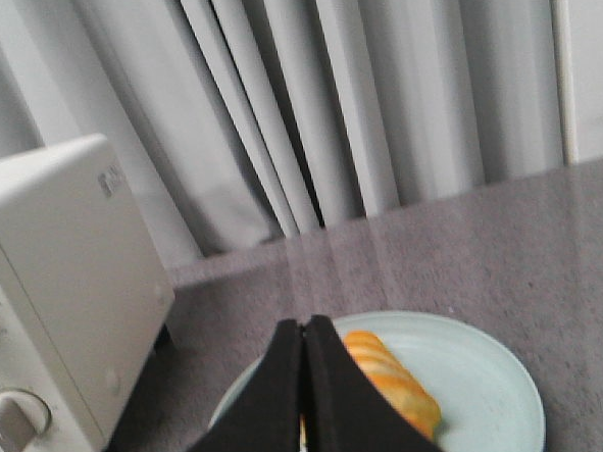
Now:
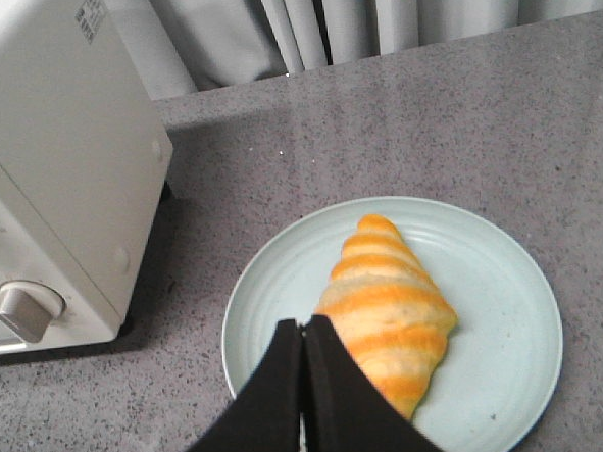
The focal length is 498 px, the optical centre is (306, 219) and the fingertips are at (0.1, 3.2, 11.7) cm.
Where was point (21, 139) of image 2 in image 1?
[35, 255]
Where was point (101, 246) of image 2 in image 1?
[93, 363]
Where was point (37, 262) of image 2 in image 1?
[31, 369]
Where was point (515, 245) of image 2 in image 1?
[496, 345]
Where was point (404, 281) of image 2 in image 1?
[381, 371]
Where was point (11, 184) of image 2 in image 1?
[19, 287]
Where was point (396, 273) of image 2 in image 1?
[374, 367]
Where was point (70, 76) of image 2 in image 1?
[86, 218]
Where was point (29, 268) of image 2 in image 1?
[23, 377]
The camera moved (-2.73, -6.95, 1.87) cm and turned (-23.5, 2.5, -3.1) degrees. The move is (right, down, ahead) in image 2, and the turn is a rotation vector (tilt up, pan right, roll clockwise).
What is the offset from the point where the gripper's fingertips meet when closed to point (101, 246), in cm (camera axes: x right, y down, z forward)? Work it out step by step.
Match in image 1: (93, 363)
Lens distortion: small
With the camera's turn undone = (93, 363) rotated by (23.5, -2.5, 3.1) degrees = (71, 143)
Parallax in y = 143 - 246 = -103 px
Pixels from centre = 143 - 219 = -76 px
Depth = (focal length * move down - pixels from centre * move ahead) / parallax = (498 * (-6.95) - (-76) * 1.87) / (-103) = (-3461.1 - (-142.12)) / (-103) = -3318.98 / (-103) = 32.2 cm
Right of the camera = (x - centre x) * depth / focal length = (101 - 306) * 32.2 / 498 = -13.3 cm
Down from the camera = (y - centre y) * depth / focal length = (246 - 219) * 32.2 / 498 = 1.7 cm
Offset = (right, down, depth) - fingertips = (-13.3, 1.7, 32.2) - (0.1, 3.2, 11.7) = (-13.4, -1.5, 20.5) cm
Would the fingertips close on that exact spot? no
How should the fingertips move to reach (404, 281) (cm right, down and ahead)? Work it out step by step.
Match in image 1: (381, 371)
Lens distortion: small
With the camera's turn undone = (381, 371) rotated by (23.5, -2.5, 3.1) degrees = (354, 165)
Parallax in y = 165 - 281 = -116 px
Pixels from centre = 165 - 219 = -54 px
Depth = (focal length * move down - pixels from centre * move ahead) / parallax = (498 * (-6.95) - (-54) * 1.87) / (-116) = (-3461.1 - (-100.98)) / (-116) = -3360.12 / (-116) = 29.0 cm
Right of the camera = (x - centre x) * depth / focal length = (404 - 306) * 29.0 / 498 = 5.7 cm
Down from the camera = (y - centre y) * depth / focal length = (281 - 219) * 29.0 / 498 = 3.6 cm
Offset = (right, down, depth) - fingertips = (5.7, 3.6, 29.0) - (0.1, 3.2, 11.7) = (5.6, 0.4, 17.3) cm
Would the fingertips close on that exact spot? no
